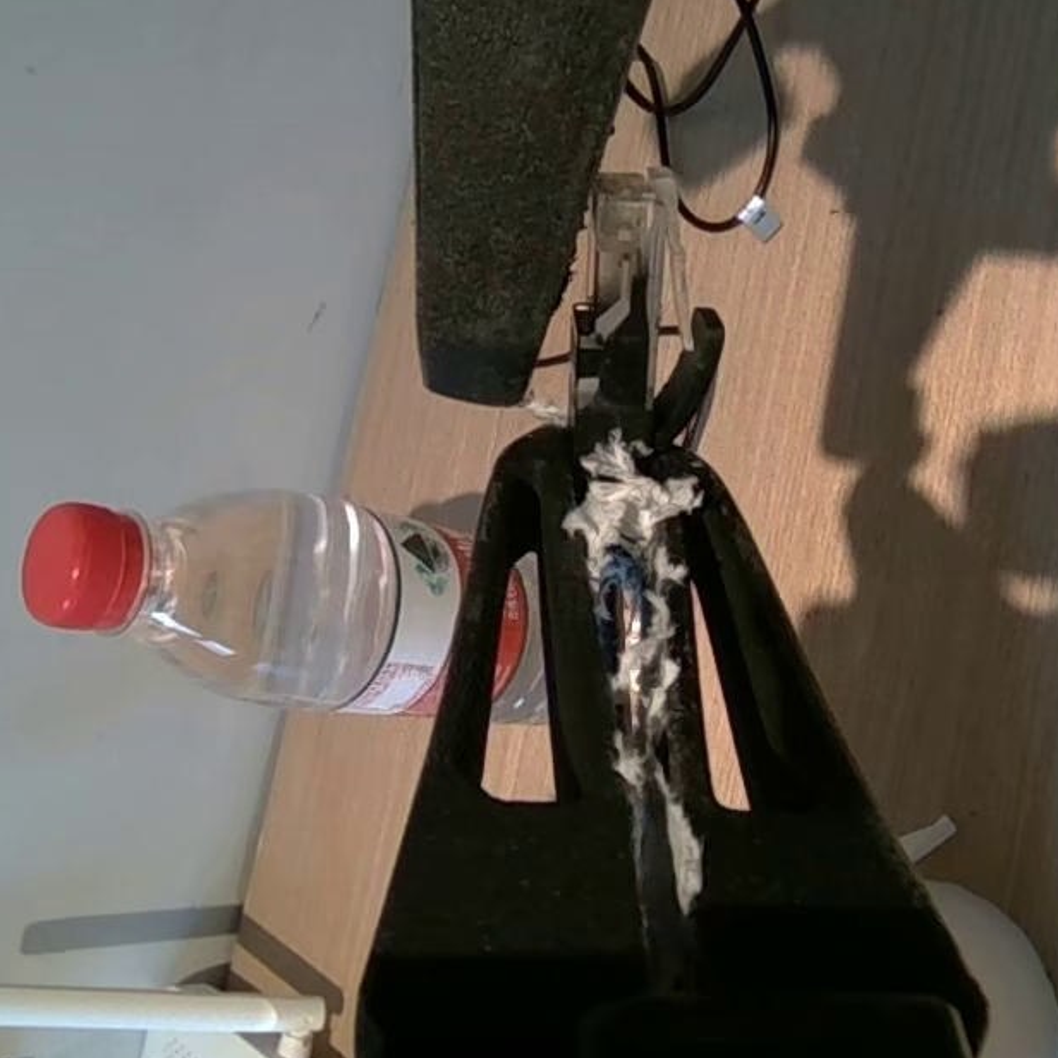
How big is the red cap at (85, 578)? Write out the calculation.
Physical size ~ 3.2 cm
Endpoints: (85, 504), (85, 629)
Size in the image = 629 - 504 = 125 px
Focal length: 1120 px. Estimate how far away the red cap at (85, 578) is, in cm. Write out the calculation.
Depth = focal length * physical size / size in the image = 1120 * 3.2 / 125 = 28.7 cm
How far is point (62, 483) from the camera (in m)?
0.458
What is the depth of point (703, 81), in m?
0.441
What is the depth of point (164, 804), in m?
0.507
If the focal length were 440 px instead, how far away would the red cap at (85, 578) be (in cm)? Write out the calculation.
Depth = focal length * physical size / size in the image = 440 * 3.2 / 125 = 11.3 cm
